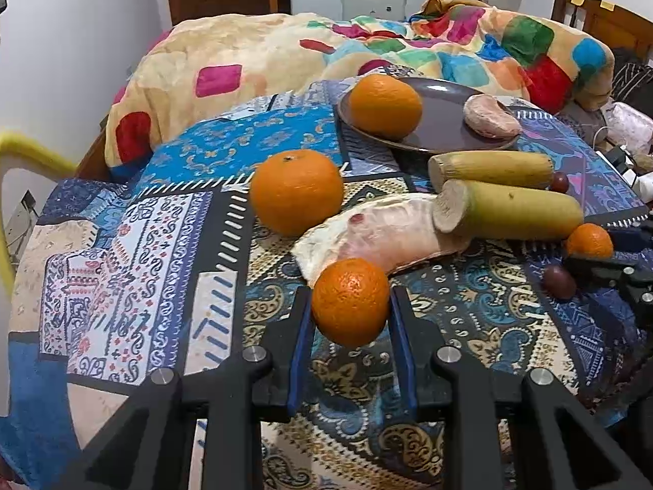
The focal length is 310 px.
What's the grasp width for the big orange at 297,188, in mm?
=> ~60 mm.
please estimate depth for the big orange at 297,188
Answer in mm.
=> ~183 mm.
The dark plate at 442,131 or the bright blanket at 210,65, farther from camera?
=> The bright blanket.
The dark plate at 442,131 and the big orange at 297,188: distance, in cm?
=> ~18.4 cm.
